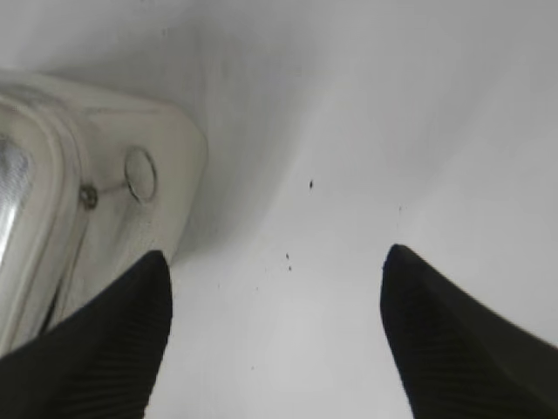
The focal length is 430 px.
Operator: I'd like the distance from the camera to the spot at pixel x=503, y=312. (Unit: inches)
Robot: 9.7 in.
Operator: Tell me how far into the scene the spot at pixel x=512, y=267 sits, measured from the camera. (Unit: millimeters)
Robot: Close to 242 mm.
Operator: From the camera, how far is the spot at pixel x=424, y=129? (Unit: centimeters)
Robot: Close to 24.2 cm.
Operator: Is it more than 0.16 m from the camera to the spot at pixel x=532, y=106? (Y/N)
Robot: Y
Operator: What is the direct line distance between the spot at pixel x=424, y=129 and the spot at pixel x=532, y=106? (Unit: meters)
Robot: 0.055 m
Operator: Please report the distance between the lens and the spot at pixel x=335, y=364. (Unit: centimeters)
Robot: Roughly 27.8 cm from the viewpoint.
